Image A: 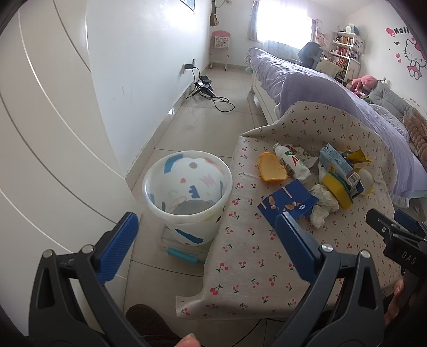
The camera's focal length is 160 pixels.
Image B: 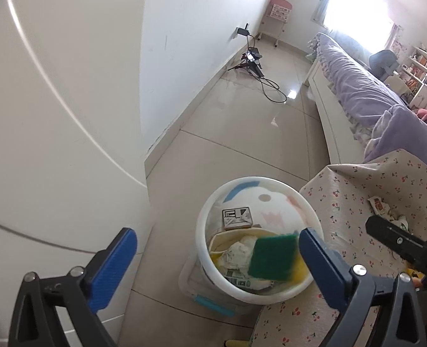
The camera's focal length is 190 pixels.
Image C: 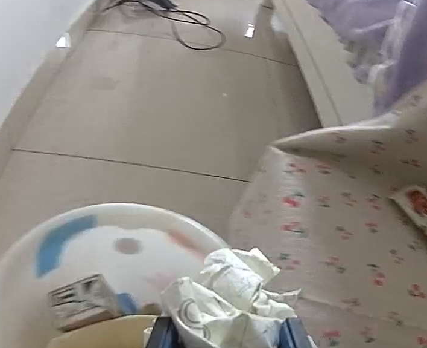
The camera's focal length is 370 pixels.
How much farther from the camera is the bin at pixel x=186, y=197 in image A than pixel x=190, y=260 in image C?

9.1 inches

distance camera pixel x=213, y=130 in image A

roughly 41.8 inches

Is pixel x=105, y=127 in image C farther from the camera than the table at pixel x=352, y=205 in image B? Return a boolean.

true

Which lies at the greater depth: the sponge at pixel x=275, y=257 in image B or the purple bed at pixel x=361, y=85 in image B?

the purple bed

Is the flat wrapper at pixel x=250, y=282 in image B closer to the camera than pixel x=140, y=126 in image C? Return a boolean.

true

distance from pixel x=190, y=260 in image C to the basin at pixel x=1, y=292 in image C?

roughly 5.6 inches

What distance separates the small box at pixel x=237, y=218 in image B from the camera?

roughly 12.5 inches

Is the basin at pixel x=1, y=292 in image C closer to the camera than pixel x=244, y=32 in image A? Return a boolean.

true

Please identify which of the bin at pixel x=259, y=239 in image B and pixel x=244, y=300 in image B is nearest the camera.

pixel x=244, y=300 in image B

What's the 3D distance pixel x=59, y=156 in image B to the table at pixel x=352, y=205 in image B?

roughly 16.7 inches

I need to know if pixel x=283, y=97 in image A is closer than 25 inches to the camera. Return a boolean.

true

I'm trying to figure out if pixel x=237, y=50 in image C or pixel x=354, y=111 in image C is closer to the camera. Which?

pixel x=354, y=111 in image C

